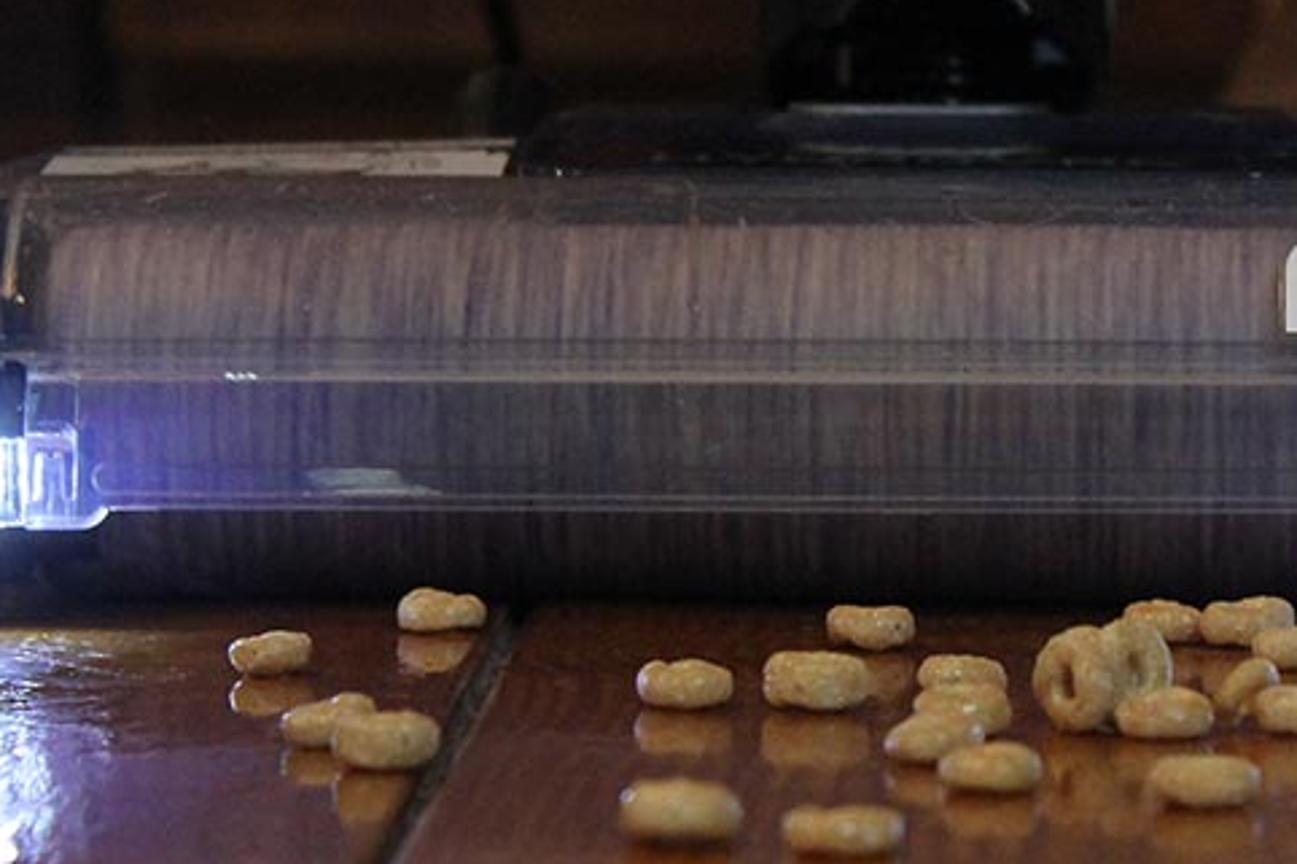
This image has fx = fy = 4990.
- Find the distance between the clear plastic housing and the camera.
A. 503 cm
B. 136 cm
C. 71 cm
D. 262 cm
- C.
- Whats the length of the white label near (x=286, y=162)
A. 4 cm
B. 7 cm
C. 2 cm
D. 3 cm
- B.
- How far away does the white label near (x=286, y=162) sit from the point where this was shot?
A. 74 cm
B. 46 cm
C. 119 cm
- A.
